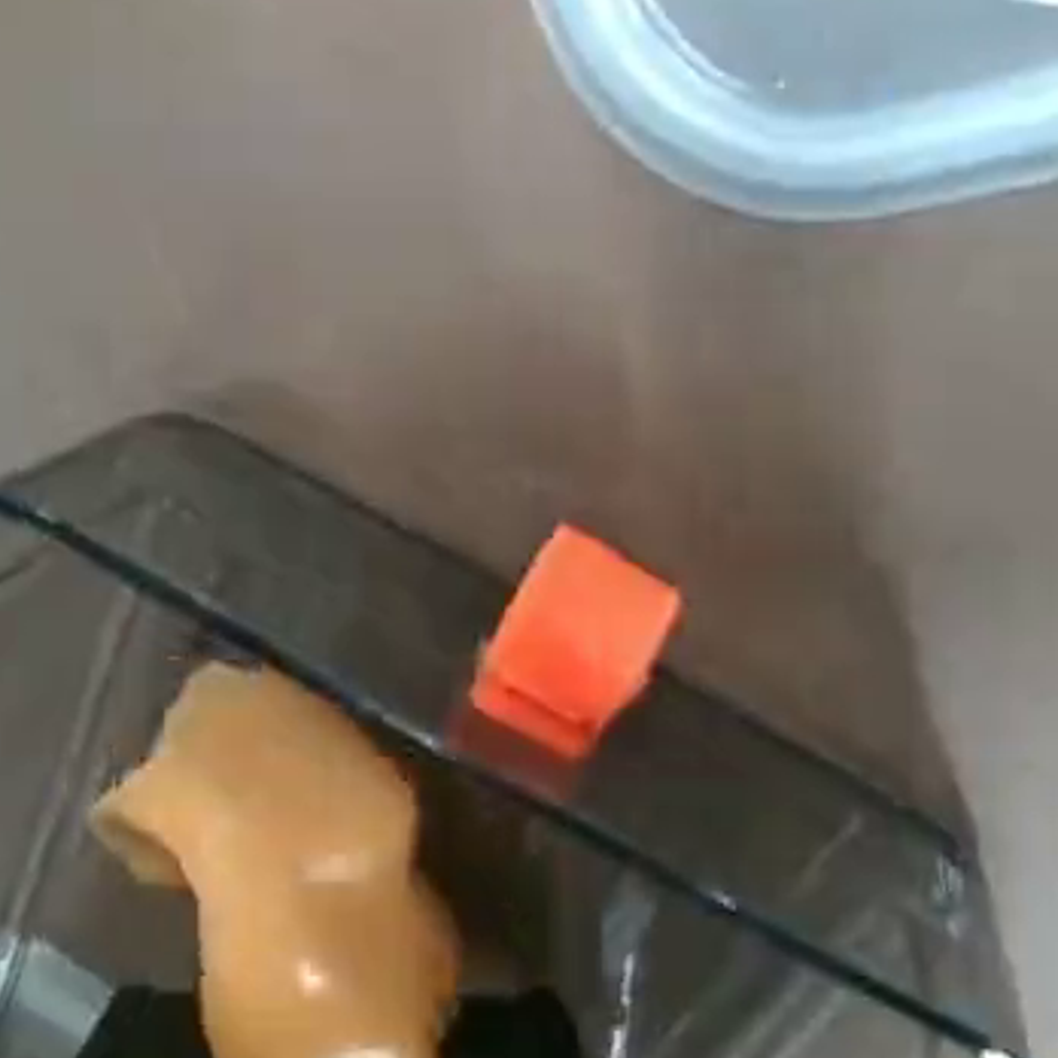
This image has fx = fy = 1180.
I need the width of the orange handle. In inches, please. Answer: 0.6 inches
